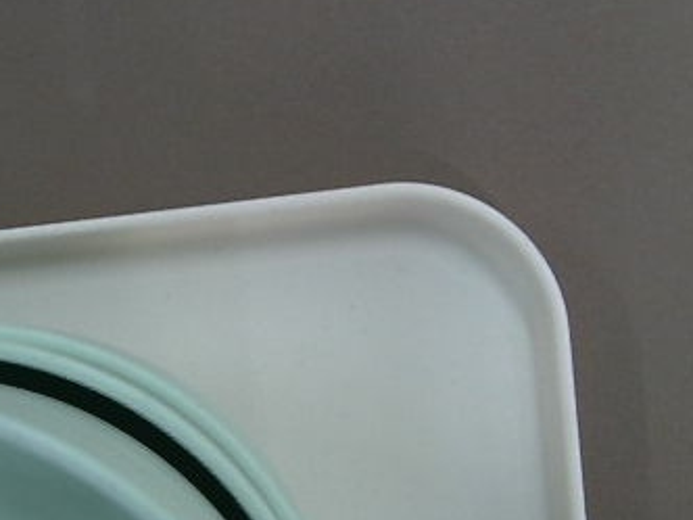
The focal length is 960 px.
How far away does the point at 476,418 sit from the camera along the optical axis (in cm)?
22.1

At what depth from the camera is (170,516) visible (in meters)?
0.20

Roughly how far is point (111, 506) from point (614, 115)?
0.14 meters

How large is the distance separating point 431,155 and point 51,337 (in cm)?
9.8

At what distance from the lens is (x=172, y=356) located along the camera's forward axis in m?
0.22

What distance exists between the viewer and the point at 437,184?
219 mm

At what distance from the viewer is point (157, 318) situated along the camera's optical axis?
0.22 metres

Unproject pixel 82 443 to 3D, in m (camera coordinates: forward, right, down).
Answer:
(0.197, -0.055, 0.038)

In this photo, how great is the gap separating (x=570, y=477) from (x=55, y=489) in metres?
0.11

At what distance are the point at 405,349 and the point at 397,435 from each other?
20 mm

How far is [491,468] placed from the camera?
221 mm

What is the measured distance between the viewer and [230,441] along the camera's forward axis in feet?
0.73

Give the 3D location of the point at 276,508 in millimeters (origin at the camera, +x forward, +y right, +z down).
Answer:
(223, -16, 58)

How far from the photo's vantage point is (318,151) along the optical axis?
0.719ft

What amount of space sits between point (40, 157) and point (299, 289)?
69mm

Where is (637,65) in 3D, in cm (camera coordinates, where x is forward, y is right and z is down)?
(21.5, 6.2, -4.1)

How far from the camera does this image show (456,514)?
22.3cm
